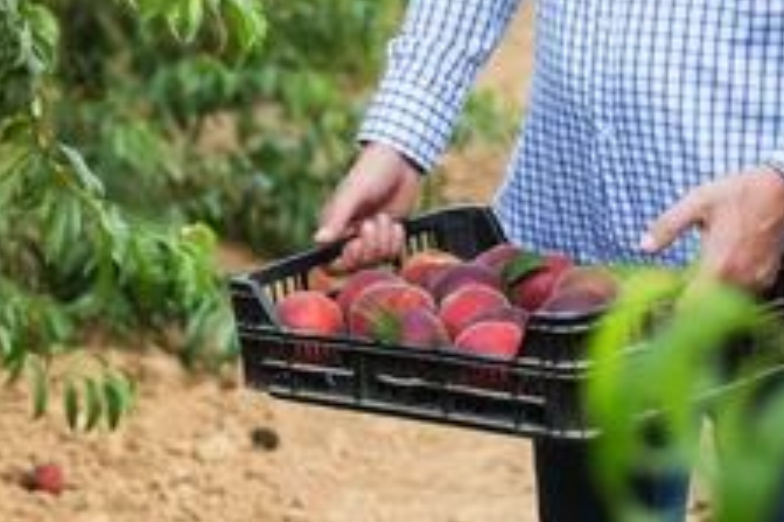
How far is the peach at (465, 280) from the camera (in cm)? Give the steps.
Opposite edges: (429, 293), (496, 280)
Physical size: about 7.3 cm
Apparent size = sqrt((496 - 429)^2 + (293 - 280)^2) = 68 px
Focal length: about 2880 px
Distance = focal length * physical size / apparent size = 2880 * 7.3 / 68 = 309.2 cm
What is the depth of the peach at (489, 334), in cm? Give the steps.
Opposite edges: (454, 336), (524, 336)
Physical size: about 6.8 cm
Apparent size = 524 - 454 = 70 px
Distance = focal length * physical size / apparent size = 2880 * 6.8 / 70 = 279.8 cm
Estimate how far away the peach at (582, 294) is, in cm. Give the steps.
Opposite edges: (537, 310), (616, 282)
Physical size: about 8.5 cm
Apparent size = sqrt((616 - 537)^2 + (310 - 282)^2) = 84 px
Distance = focal length * physical size / apparent size = 2880 * 8.5 / 84 = 291.4 cm
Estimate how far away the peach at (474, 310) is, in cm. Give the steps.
Opposite edges: (442, 322), (501, 292)
Physical size: about 6.8 cm
Apparent size = sqrt((501 - 442)^2 + (322 - 292)^2) = 66 px
Distance = focal length * physical size / apparent size = 2880 * 6.8 / 66 = 296.7 cm
